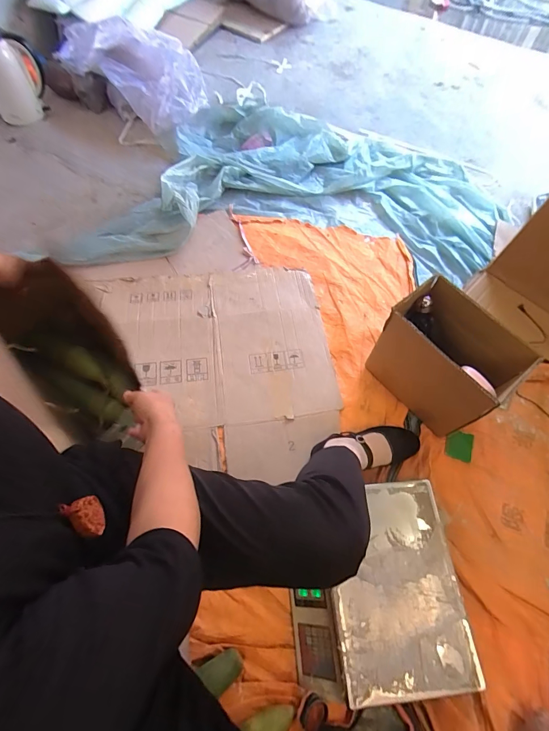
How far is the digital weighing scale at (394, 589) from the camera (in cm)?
67.0
